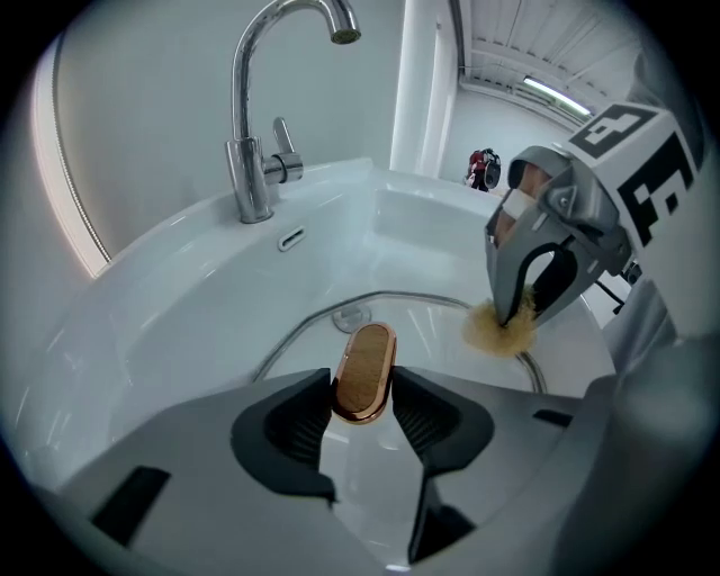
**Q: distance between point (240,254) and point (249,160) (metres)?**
0.115 m.

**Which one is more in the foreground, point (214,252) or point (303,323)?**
Point (214,252).

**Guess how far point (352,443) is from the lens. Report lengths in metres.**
0.136 m.

